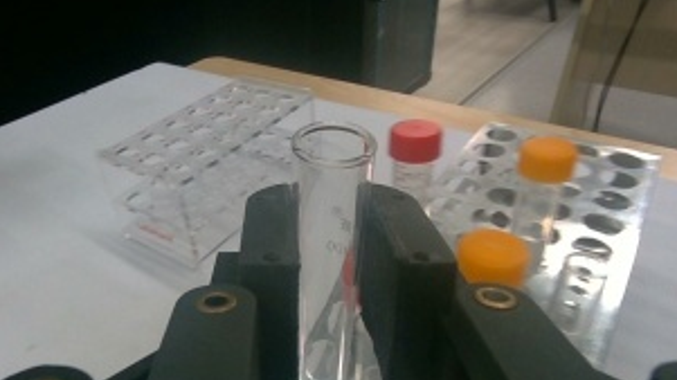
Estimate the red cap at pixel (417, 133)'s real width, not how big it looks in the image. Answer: Around 19mm.
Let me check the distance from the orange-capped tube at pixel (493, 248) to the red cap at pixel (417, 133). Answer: Around 63mm.
